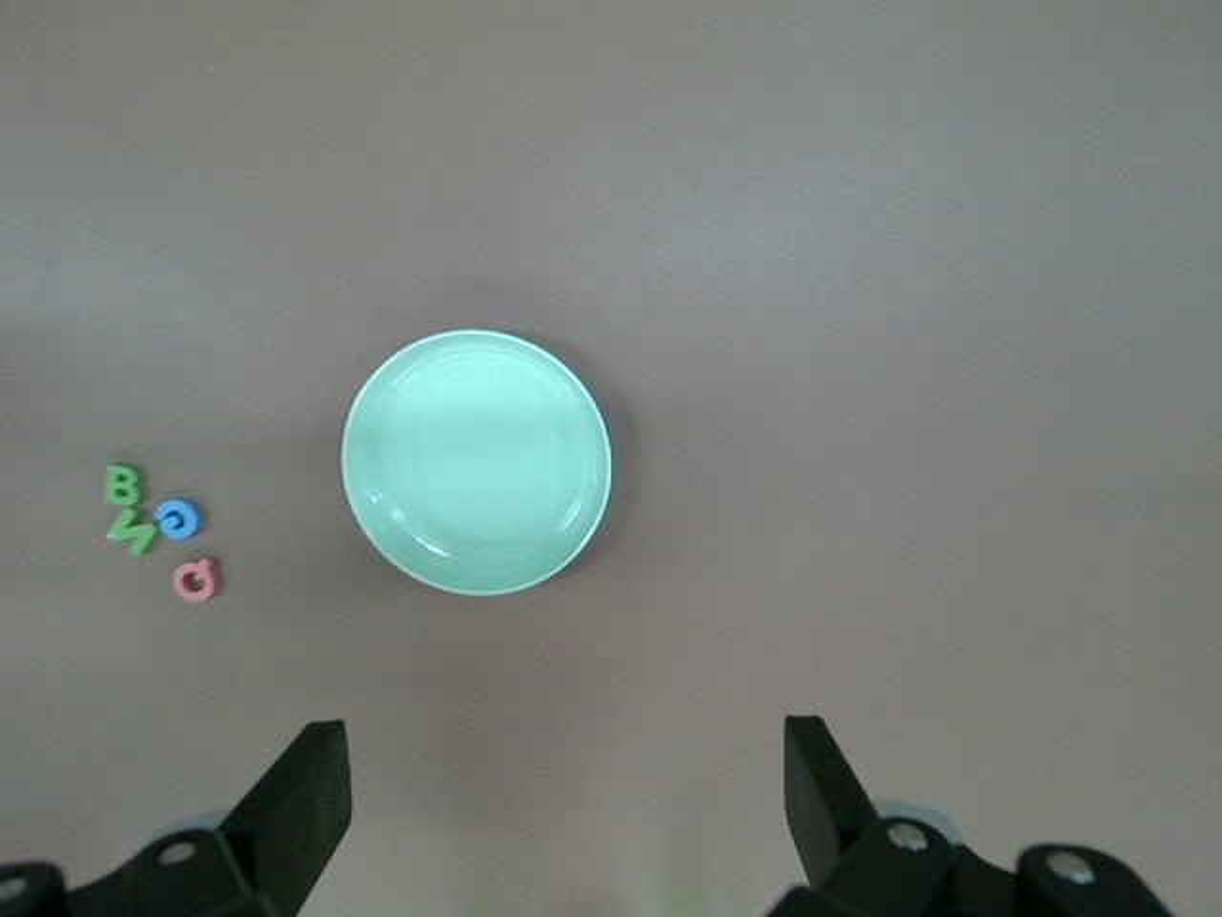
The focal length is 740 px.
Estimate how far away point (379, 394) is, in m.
0.54
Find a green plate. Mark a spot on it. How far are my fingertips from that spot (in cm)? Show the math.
Where the fingertips would meet: pixel (566, 730), depth ≈ 16.4 cm
Green plate: pixel (476, 465), depth ≈ 56.3 cm
Ahead = object depth - fingertip depth = 56.3 - 16.4 = 39.9 cm
Right of the fingertips ≈ -9.5 cm
Down from the fingertips ≈ -5.7 cm
Total distance = sqrt(ahead^2 + right^2 + down^2) = sqrt(39.9^2 + (-9.5)^2 + (-5.7)^2) = 41.4 cm
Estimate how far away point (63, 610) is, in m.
0.60
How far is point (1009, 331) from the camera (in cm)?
53.6
